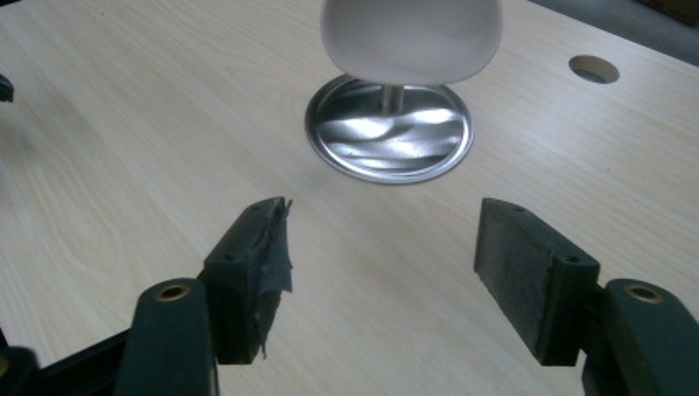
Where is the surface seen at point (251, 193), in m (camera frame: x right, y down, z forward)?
(-0.073, -0.003, 0.269)

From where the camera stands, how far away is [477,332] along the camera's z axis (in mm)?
216

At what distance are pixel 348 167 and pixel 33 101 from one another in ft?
0.97

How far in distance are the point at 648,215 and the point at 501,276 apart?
10.17 inches

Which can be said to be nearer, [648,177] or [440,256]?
[440,256]

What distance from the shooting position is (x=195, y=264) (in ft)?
0.78

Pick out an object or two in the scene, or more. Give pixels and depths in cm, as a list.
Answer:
- round base dish [391,139]: 29.4 cm

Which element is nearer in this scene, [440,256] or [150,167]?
[440,256]

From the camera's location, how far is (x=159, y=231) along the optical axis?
0.25 metres

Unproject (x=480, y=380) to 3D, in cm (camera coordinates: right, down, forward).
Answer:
(7.4, 10.3, 20.1)

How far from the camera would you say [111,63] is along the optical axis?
0.35 m

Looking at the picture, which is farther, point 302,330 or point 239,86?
point 239,86

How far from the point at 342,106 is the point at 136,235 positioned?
0.19m

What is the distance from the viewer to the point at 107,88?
33.3 cm

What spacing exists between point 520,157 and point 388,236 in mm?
136

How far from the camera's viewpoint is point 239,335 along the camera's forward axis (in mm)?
70

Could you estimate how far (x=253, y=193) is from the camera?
26.9 centimetres

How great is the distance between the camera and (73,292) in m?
0.23
